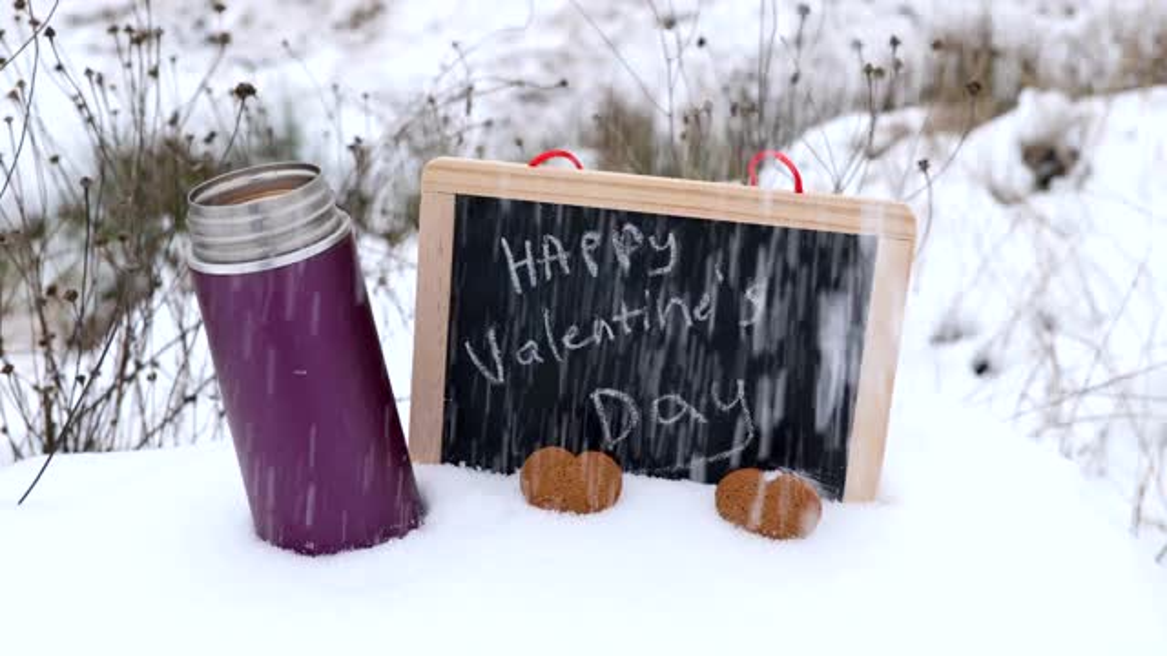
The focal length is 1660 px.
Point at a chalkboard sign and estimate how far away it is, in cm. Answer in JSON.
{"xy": [655, 323], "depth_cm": 75.3}
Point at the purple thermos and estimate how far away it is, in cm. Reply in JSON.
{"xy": [298, 361], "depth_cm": 67.3}
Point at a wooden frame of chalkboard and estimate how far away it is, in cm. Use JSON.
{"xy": [664, 205], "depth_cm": 73.5}
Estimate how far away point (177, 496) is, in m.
0.76
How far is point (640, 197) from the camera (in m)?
0.73
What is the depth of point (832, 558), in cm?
71.8
